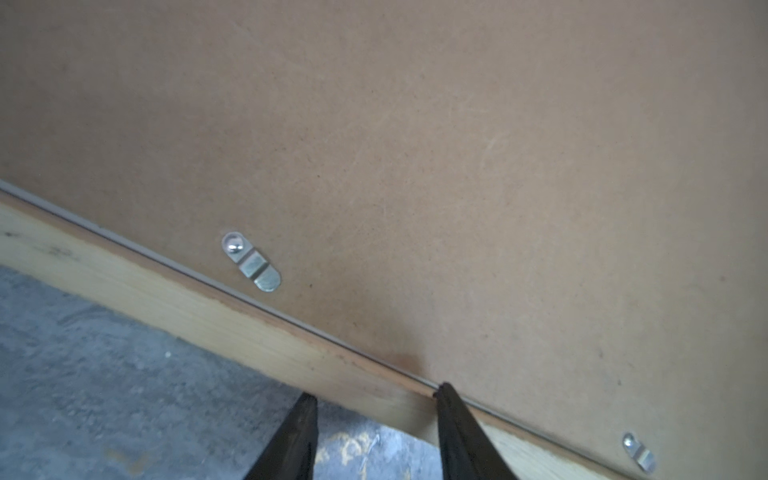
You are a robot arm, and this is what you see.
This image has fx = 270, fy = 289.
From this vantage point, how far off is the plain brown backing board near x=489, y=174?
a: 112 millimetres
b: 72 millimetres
a
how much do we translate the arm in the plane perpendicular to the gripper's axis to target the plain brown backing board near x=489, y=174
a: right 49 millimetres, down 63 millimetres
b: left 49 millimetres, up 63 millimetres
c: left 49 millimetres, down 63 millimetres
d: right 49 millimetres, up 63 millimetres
d
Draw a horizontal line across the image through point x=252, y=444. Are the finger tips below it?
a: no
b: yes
a
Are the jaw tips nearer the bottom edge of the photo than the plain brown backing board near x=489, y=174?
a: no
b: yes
b
